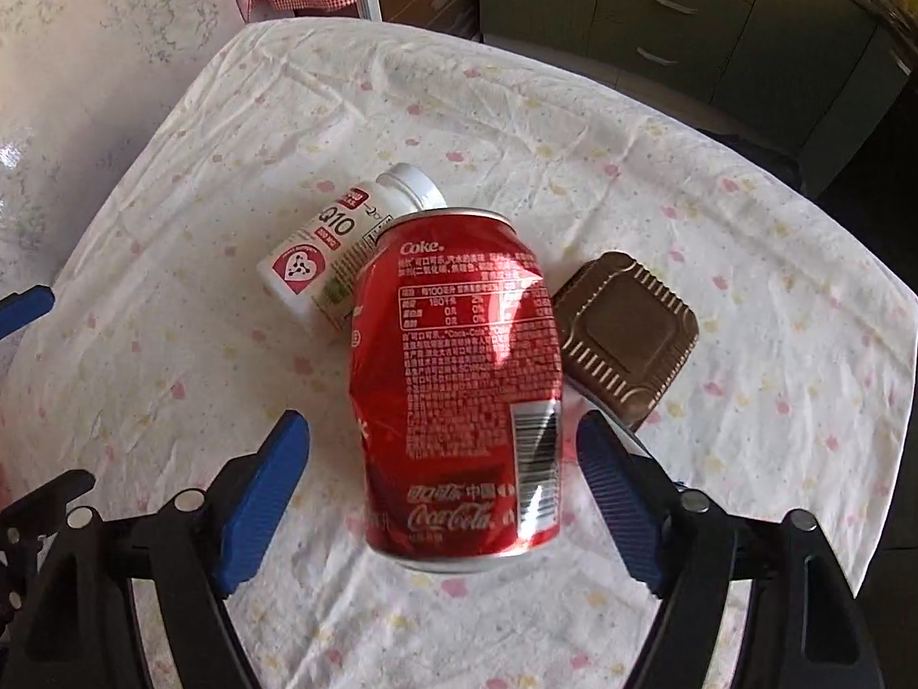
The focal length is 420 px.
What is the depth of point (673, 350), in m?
0.15
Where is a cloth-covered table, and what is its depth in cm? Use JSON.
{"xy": [784, 407], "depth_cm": 15.7}
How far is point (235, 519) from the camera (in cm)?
6.8
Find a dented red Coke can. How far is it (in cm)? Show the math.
Position in the image: (455, 388)
Opposite edges: (350, 390), (562, 376)
Size in pixels = sqrt((562 - 350)^2 + (390 - 376)^2) = 212 px
Actual size ≈ 6.5 cm
Distance from the camera = focal length * actual size / size in pixels = 420 * 6.5 / 212 = 12.9 cm
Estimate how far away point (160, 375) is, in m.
0.19
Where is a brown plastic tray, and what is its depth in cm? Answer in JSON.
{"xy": [625, 330], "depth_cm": 15.4}
